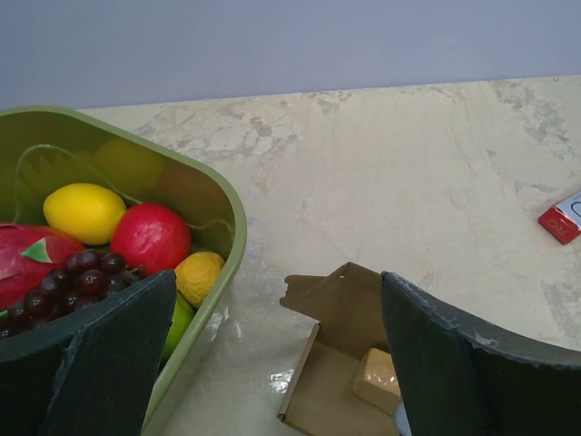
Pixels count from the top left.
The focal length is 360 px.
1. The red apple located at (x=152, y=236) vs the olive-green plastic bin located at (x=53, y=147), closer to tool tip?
The red apple
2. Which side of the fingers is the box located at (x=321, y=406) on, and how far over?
Right 1.4 inches
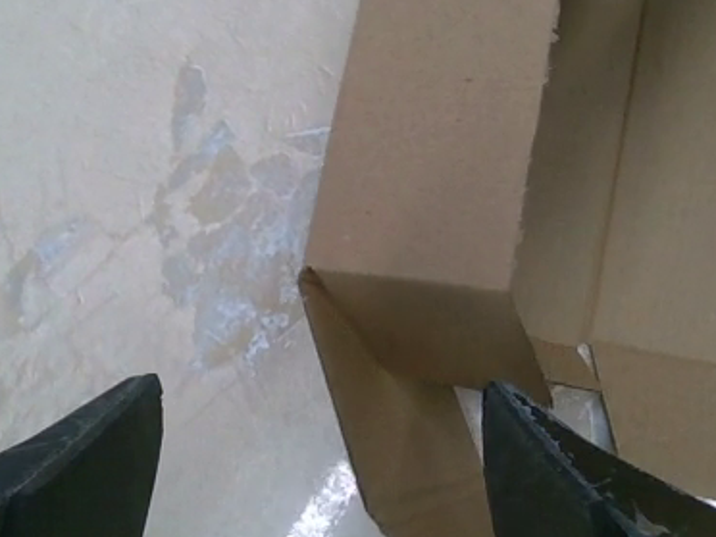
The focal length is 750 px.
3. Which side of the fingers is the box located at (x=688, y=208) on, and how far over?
Right 4.5 inches
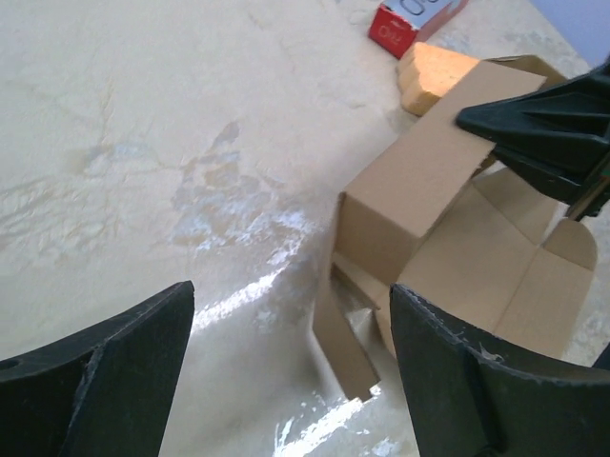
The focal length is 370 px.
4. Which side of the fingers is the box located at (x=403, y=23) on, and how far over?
Right 4.1 inches
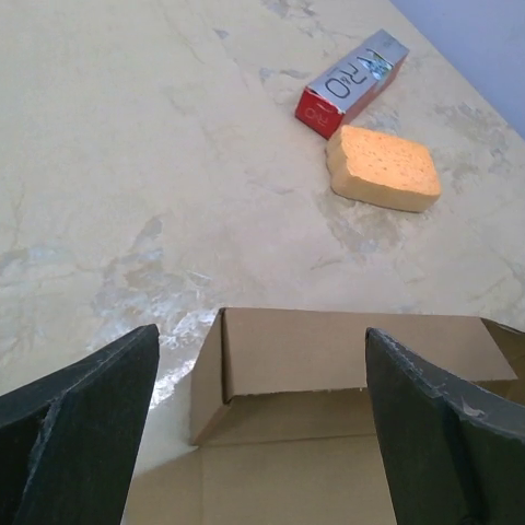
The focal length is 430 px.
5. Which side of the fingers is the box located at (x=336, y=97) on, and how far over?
Right 2.5 inches
